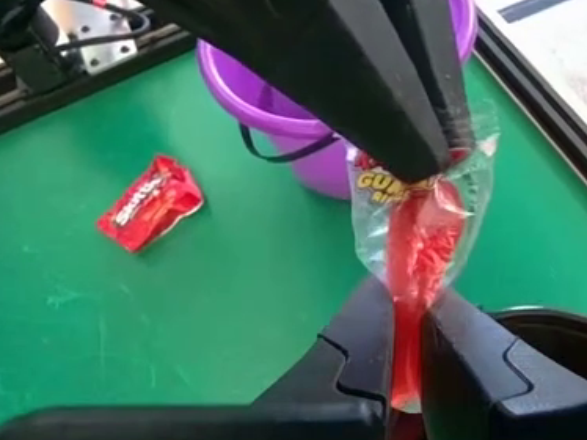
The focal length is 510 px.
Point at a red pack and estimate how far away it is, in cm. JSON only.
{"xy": [164, 197], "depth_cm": 40.7}
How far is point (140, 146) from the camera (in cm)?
45.4
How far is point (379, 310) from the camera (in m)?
0.085
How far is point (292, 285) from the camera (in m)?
0.373
